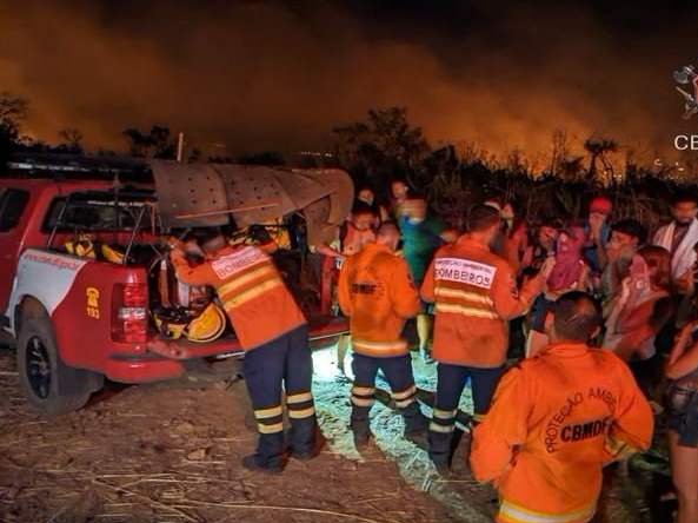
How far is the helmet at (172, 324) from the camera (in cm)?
543.0
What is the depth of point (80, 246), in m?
5.99
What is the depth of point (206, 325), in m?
5.45
